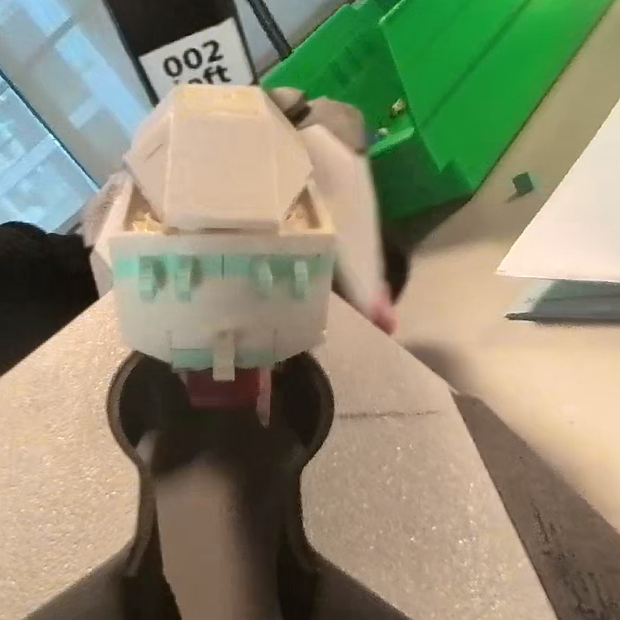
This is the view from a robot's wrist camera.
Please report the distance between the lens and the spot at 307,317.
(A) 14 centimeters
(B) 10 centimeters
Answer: B
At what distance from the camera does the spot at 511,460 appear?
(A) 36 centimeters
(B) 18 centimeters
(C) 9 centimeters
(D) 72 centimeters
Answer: C
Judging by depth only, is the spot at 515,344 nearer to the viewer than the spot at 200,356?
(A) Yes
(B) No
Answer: B
